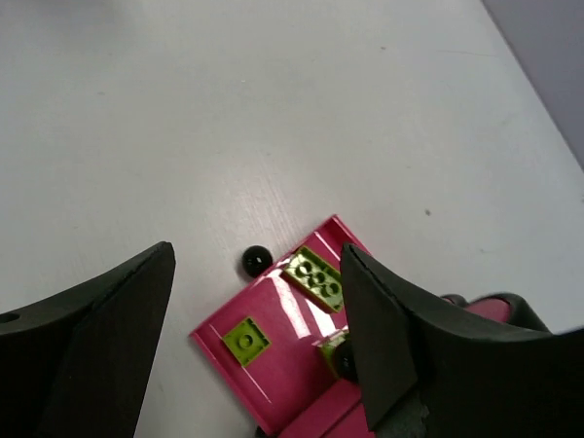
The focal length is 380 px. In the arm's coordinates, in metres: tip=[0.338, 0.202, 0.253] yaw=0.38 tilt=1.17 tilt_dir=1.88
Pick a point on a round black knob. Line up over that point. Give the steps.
Round black knob: at (256, 257)
Going straight down, the gripper lands at: (227, 292)
Offset right in the image: about 0.024 m
Offset up in the image: about 0.030 m
Image right, in the arm's axes = (cos(yaw), sin(yaw)) = (cos(0.38), sin(0.38)) = (0.929, 0.371)
Image up, in the arm's axes = (-sin(yaw), cos(yaw)) = (-0.371, 0.929)
Move = offset right * image right + offset up * image up = 0.024 * (0.929, 0.371) + 0.030 * (-0.371, 0.929) = (0.011, 0.037) m
Goal = tip + move = (0.338, 0.202) + (0.011, 0.037) = (0.349, 0.239) m
Length of the move = sqrt(0.011^2 + 0.037^2) = 0.039 m
Lined up before the move (within 0.02 m)? 0.039 >= 0.02, so no
